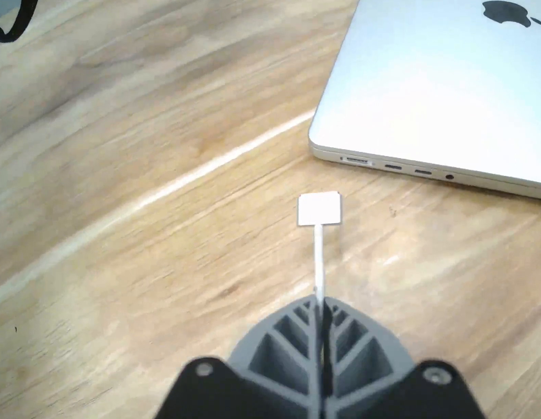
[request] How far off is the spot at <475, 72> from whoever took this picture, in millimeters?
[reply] The depth is 171 millimeters.
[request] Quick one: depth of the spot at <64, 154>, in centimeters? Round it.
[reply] 22 centimeters from the camera.
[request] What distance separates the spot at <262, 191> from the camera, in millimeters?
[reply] About 177 millimeters from the camera.
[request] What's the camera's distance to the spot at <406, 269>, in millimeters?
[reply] Estimated at 140 millimeters.
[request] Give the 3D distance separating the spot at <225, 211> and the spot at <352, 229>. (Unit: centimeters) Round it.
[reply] Roughly 7 centimeters in a straight line.
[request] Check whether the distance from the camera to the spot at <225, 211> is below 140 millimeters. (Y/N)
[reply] N
